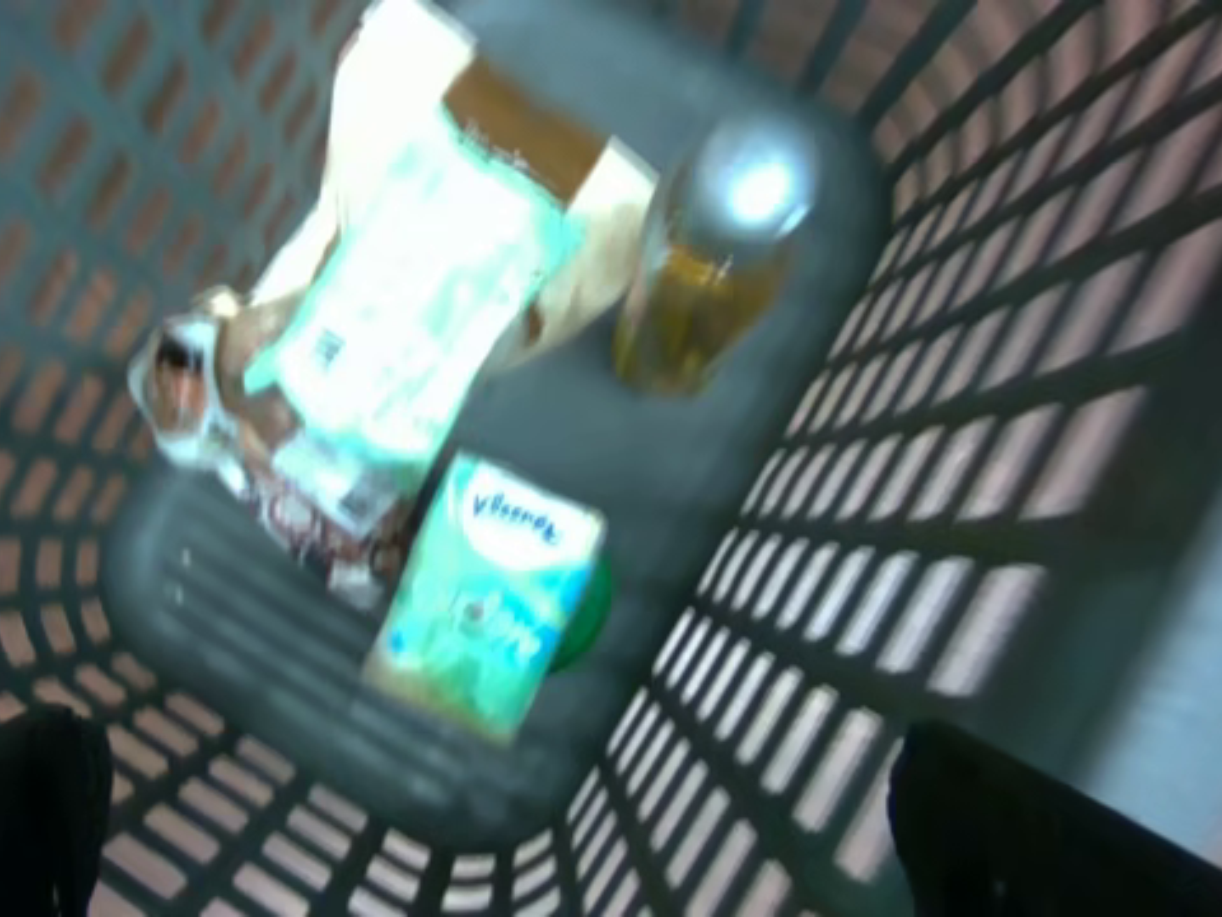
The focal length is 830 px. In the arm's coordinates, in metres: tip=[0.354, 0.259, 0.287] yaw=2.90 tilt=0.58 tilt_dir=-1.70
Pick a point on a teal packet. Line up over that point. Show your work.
Teal packet: at (507, 543)
Where the gripper would land: (522, 639)
Error right in the picture ≈ -0.005 m
Error up in the picture ≈ 0.027 m
Picture right, in the arm's axes = (cos(yaw), sin(yaw)) = (cos(2.90), sin(2.90)) = (-0.971, 0.239)
Picture up, in the arm's axes = (-sin(yaw), cos(yaw)) = (-0.239, -0.971)
Move = error right * picture right + error up * picture up = -0.005 * (-0.971, 0.239) + 0.027 * (-0.239, -0.971) = (-0.002, -0.027) m
New position = tip + move = (0.354, 0.259) + (-0.002, -0.027) = (0.352, 0.232) m
Length of the move = sqrt((-0.002)^2 + (-0.027)^2) = 0.027 m
Lined up before moving (within 0.02 m)? 0.027 >= 0.02, so no
